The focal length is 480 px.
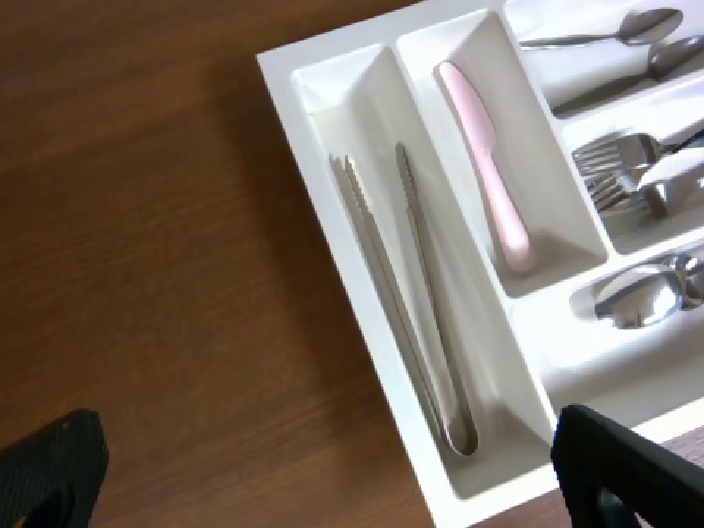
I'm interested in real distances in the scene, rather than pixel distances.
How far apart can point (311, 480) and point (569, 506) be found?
274mm

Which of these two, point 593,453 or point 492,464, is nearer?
point 593,453

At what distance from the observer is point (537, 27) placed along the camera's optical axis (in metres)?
0.391

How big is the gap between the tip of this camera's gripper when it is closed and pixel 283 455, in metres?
0.265

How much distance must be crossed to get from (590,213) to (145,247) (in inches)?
12.47

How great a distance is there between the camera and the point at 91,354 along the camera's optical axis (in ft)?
1.102

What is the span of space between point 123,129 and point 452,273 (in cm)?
27.4

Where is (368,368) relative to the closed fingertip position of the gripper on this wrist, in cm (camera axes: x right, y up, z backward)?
(1.7, -4.3, -25.3)

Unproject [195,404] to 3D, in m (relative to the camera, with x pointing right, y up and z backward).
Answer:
(-0.112, -0.100, -0.336)

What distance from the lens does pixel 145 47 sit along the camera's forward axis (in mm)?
374

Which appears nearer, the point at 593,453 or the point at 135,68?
the point at 593,453

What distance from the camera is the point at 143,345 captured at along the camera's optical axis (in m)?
0.340

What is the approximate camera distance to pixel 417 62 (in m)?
0.363

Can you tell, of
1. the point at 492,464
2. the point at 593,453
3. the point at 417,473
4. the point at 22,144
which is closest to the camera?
the point at 593,453

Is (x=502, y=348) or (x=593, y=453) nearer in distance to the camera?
(x=593, y=453)

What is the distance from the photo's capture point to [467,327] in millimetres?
350

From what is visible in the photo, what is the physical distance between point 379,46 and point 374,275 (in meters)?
0.162

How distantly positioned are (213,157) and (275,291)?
11.5cm

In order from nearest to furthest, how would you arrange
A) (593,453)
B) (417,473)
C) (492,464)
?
(593,453), (417,473), (492,464)

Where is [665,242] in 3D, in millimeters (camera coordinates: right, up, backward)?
(211, 14, -328)

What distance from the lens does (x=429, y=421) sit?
1.112 feet

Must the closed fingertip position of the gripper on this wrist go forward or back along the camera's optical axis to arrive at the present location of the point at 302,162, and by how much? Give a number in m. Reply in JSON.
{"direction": "forward", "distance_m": 0.222}

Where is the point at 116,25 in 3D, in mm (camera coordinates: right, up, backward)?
(-190, 193, -375)

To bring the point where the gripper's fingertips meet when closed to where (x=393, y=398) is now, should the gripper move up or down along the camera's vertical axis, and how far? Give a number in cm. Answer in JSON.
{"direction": "down", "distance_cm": 5.0}

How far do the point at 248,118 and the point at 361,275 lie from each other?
162 mm

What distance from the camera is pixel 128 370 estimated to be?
0.336 meters

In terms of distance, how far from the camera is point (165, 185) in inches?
14.10
